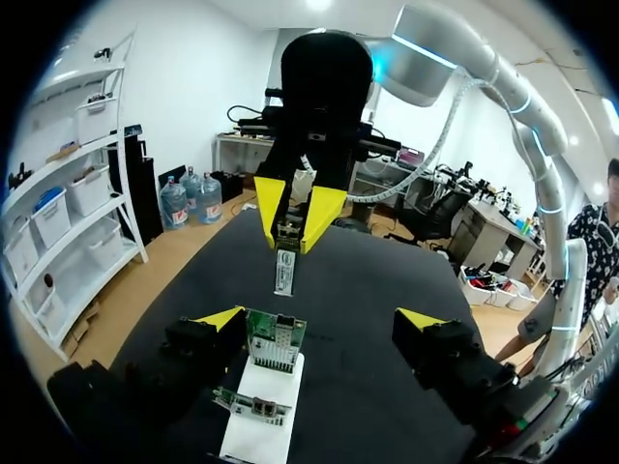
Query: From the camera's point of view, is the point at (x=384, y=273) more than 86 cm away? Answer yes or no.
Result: no
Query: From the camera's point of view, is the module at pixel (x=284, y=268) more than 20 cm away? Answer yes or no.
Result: no
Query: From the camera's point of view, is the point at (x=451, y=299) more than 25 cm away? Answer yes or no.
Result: yes
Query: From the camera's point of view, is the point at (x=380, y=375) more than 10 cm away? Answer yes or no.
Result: yes
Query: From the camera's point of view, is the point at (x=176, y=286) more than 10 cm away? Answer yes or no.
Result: yes
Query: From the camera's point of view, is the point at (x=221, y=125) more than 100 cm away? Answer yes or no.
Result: yes
